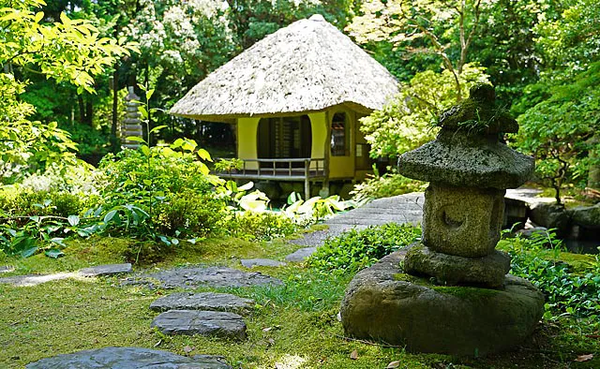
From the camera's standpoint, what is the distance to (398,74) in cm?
1811

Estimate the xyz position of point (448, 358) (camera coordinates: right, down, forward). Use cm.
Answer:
(80, 93, 261)

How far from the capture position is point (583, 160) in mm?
7625

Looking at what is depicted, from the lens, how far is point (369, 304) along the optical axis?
9.30 feet

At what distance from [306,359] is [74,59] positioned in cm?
365

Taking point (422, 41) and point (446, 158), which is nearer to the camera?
point (446, 158)

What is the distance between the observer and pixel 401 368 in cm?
248

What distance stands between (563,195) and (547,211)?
179 cm

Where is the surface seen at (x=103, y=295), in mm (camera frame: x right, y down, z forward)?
(-1546, 874, 3824)

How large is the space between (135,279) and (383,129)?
8448 millimetres

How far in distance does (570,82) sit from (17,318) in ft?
27.6

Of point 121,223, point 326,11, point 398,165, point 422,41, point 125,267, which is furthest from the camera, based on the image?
point 326,11

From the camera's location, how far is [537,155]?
9.58 m

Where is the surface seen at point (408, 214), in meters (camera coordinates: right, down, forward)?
(1.77, 0.48, 7.96)

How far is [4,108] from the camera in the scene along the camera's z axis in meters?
4.75

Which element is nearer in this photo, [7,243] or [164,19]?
[7,243]

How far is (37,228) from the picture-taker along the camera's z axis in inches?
215

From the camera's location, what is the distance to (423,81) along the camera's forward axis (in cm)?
1193

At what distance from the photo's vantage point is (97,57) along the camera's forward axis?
4.71 meters

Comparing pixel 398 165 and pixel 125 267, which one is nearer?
pixel 398 165

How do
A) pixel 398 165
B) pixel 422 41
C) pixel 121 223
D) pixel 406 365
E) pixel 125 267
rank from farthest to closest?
pixel 422 41 > pixel 121 223 > pixel 125 267 > pixel 398 165 > pixel 406 365

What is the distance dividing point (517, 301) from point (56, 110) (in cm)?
2154

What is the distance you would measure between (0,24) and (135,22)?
1616 centimetres
